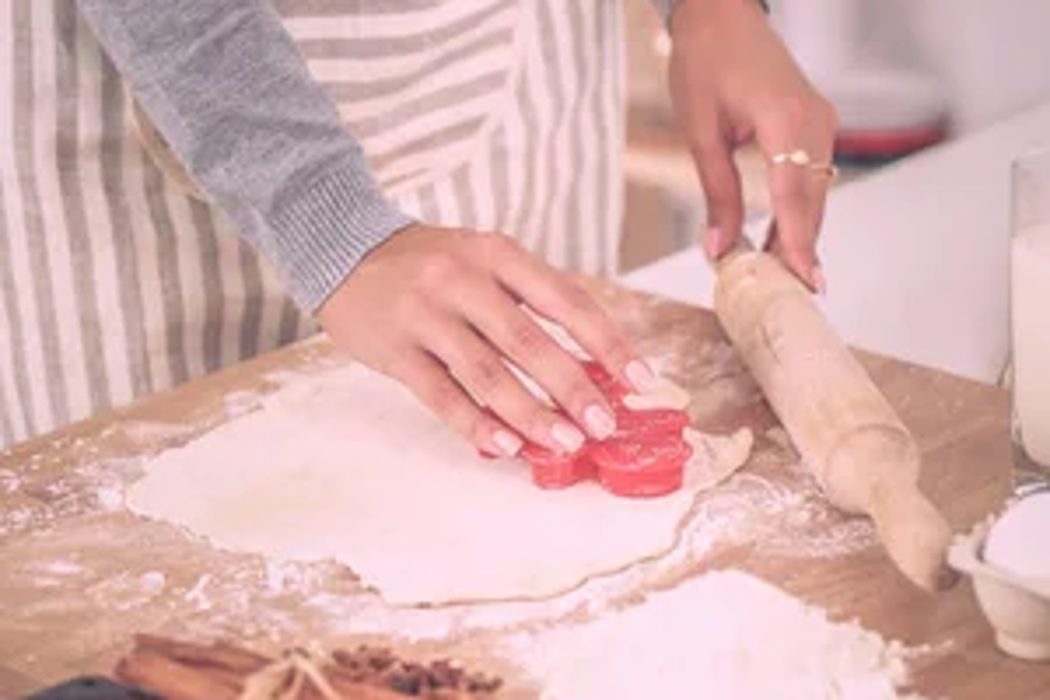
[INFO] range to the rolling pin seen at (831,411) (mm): 1663
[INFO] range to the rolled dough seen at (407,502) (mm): 1672
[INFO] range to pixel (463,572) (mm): 1598
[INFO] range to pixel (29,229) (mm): 1933
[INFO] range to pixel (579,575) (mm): 1591
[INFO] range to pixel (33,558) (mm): 1624
